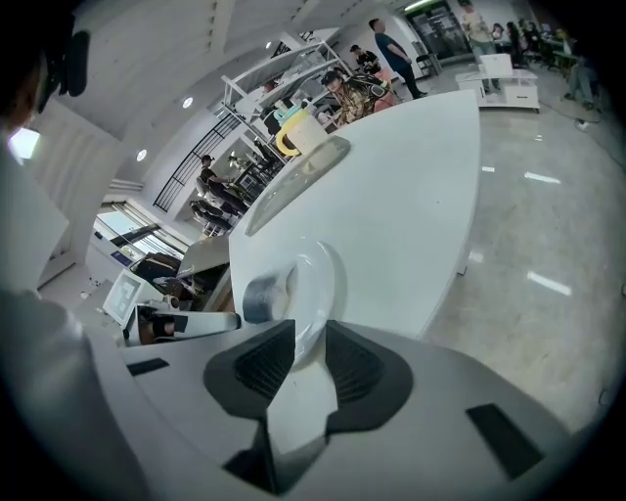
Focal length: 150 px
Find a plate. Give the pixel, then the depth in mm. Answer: 321,279, 135 mm
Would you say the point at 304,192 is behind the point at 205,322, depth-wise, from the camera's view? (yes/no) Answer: Yes
